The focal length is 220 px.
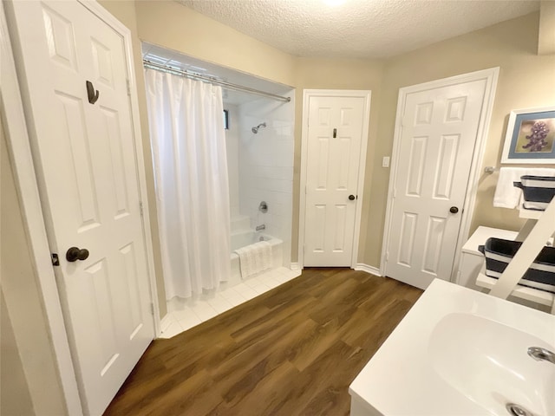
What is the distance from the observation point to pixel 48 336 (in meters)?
0.89

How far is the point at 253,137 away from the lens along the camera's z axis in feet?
9.86

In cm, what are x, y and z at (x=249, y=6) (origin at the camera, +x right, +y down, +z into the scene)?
(-20, -141, 156)

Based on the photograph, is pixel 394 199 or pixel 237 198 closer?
pixel 394 199

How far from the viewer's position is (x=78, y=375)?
1.04m

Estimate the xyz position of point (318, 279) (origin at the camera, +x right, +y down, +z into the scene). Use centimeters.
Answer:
(48, 83, 257)

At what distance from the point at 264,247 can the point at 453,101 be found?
2.31 metres

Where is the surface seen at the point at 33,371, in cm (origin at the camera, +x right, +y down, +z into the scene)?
(-90, 60, 82)

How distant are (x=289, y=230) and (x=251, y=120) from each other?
1564mm

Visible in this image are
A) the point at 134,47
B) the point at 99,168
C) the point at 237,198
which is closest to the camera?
the point at 99,168

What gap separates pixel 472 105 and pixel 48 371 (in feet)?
10.3

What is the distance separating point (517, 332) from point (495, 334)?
0.06 m

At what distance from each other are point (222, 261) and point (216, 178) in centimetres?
82

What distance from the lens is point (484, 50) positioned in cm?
179

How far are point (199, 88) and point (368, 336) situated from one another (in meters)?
2.42

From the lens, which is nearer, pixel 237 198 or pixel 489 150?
pixel 489 150

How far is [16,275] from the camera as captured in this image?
2.54ft

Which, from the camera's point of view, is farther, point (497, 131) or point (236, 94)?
point (236, 94)

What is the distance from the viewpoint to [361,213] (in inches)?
105

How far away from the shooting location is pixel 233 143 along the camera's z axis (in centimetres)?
329

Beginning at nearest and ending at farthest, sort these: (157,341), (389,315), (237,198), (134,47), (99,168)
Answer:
(99,168) < (134,47) < (157,341) < (389,315) < (237,198)

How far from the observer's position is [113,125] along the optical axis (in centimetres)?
124

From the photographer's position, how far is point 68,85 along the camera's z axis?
97 centimetres
